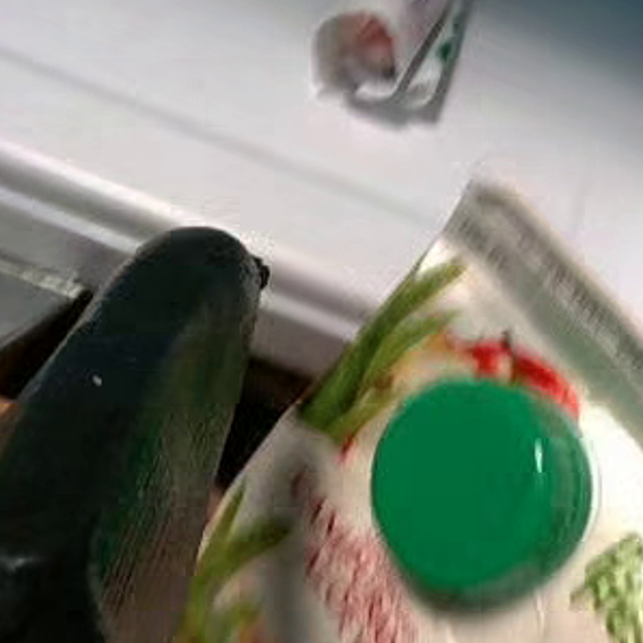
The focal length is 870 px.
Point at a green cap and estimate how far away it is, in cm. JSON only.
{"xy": [482, 467], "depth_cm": 10.3}
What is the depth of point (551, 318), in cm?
11.3
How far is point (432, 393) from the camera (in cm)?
10.9
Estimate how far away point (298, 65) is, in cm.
23.5
